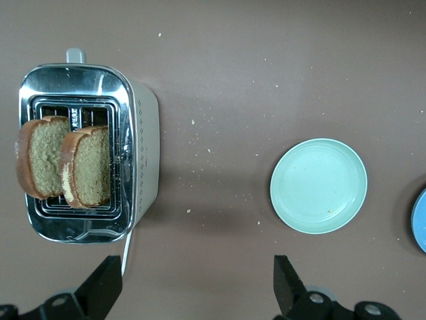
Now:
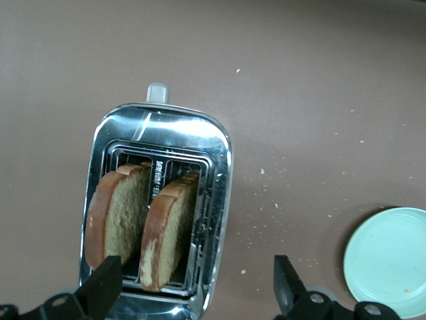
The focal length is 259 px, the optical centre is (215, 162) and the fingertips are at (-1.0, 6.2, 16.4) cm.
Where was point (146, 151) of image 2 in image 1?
[63, 102]
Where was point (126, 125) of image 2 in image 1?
[43, 82]
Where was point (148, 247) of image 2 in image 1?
[63, 170]
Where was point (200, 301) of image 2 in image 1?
[124, 218]
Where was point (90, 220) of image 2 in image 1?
[16, 154]
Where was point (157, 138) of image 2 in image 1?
[68, 89]
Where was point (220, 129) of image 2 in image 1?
[118, 77]
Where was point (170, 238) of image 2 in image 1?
[89, 167]
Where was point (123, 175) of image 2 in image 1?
[43, 120]
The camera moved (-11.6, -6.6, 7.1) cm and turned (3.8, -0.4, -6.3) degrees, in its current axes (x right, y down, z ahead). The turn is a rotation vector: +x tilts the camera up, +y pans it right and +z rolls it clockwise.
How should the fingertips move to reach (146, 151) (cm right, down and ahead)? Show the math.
In image 1: (63, 102)
Lens distortion: small
Without the rotation = (63, 102) rotated by (-3.8, 0.4, 6.3) degrees = (74, 104)
Disparity in x = 74 - 146 = -72 px
Pixels from centre = 74 - 215 = -141 px
Depth = (focal length · move right - pixels from centre · move ahead) / disparity = (259 · (-11.6) - (-141) · 7.1) / (-72) = (-3004.4 - (-1001.1)) / (-72) = -2003.3 / (-72) = 27.8 cm
Right of the camera = (x - centre x) · depth / focal length = (146 - 215) · 27.8 / 259 = -7.4 cm
Down from the camera = (y - centre y) · depth / focal length = (151 - 162) · 27.8 / 259 = -1.2 cm
From the fingertips = (right, down, depth) - fingertips = (-7.4, -1.2, 27.8) - (-1.0, 6.2, 16.4) = (-6.4, -7.4, 11.4) cm
Between the fingers? no
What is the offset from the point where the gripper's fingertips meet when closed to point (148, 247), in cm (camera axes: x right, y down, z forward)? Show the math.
In image 1: (63, 170)
Lens distortion: small
Without the rotation = (63, 170) rotated by (-3.8, 0.4, 6.3) degrees = (64, 171)
Disparity in x = 64 - 148 = -84 px
Pixels from centre = 64 - 215 = -151 px
Depth = (focal length · move right - pixels from centre · move ahead) / disparity = (259 · (-11.6) - (-151) · 7.1) / (-84) = (-3004.4 - (-1072.1)) / (-84) = -1932.3 / (-84) = 23.0 cm
Right of the camera = (x - centre x) · depth / focal length = (148 - 215) · 23.0 / 259 = -5.9 cm
Down from the camera = (y - centre y) · depth / focal length = (247 - 162) · 23.0 / 259 = 7.5 cm
From the fingertips = (right, down, depth) - fingertips = (-5.9, 7.5, 23.0) - (-1.0, 6.2, 16.4) = (-4.9, 1.3, 6.6) cm
Between the fingers? no
